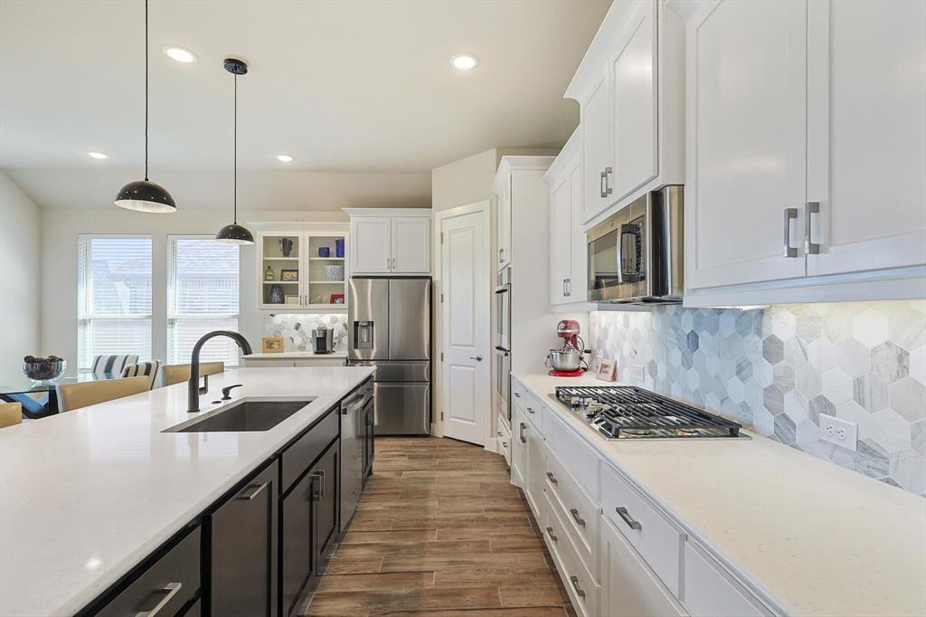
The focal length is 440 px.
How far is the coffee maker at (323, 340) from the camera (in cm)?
521.5
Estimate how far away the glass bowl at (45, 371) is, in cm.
376.4
